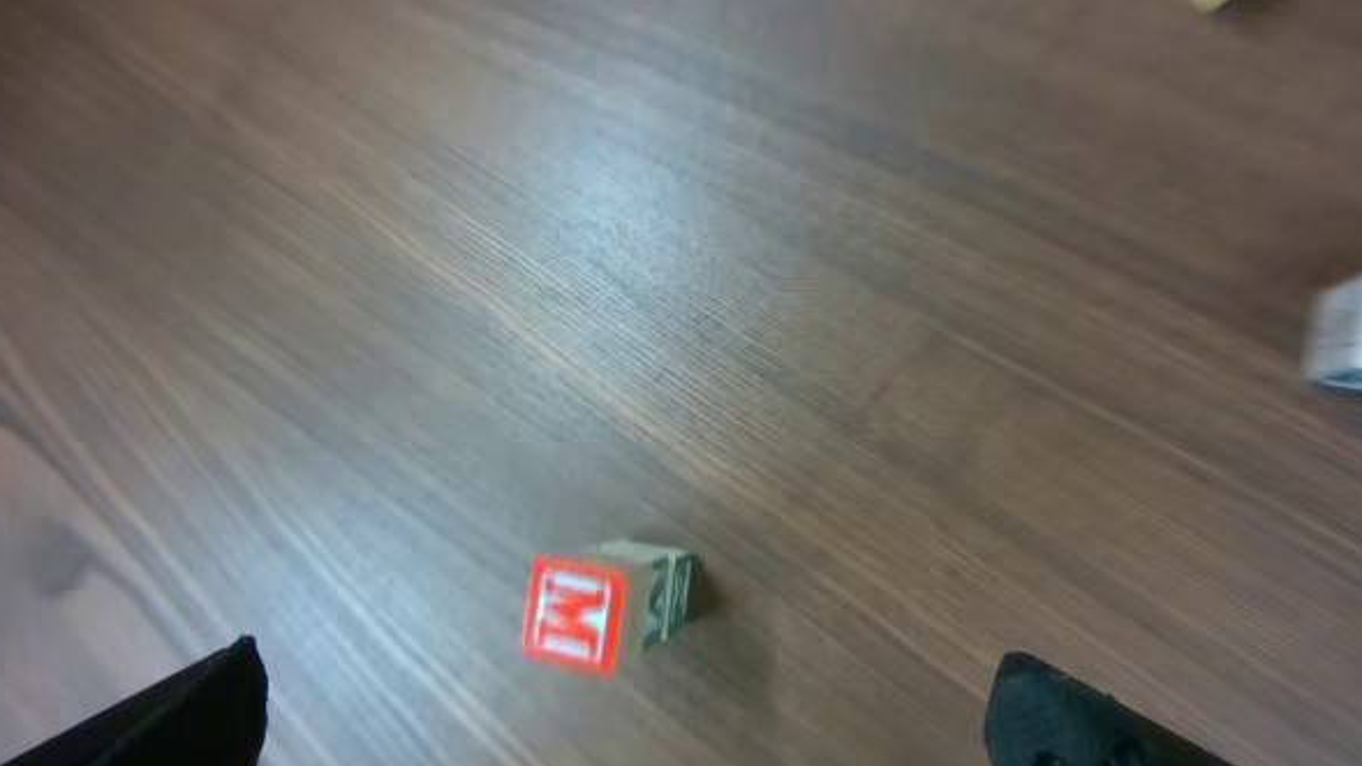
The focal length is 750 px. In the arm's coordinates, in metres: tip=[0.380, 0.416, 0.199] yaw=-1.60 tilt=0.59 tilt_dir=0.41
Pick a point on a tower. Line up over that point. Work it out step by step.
Tower: at (586, 612)
Going straight down, the gripper lands at: (776, 554)
Error right in the picture ≈ -0.048 m
Error up in the picture ≈ -0.011 m
Picture right, in the arm's axes = (cos(yaw), sin(yaw)) = (cos(-1.60), sin(-1.60)) = (-0.029, -1.000)
Picture up, in the arm's axes = (-sin(yaw), cos(yaw)) = (1.000, -0.029)
Move = error right · picture right + error up · picture up = -0.048 · (-0.029, -1.000) + (-0.011) · (1.000, -0.029) = (-0.010, 0.048) m
Goal = tip + move = (0.380, 0.416) + (-0.010, 0.048) = (0.370, 0.464) m
Distance to move = √((-0.010)² + 0.048²) = 0.049 m
Lined up before moving (within 0.02 m)? 0.049 ≥ 0.02, so no
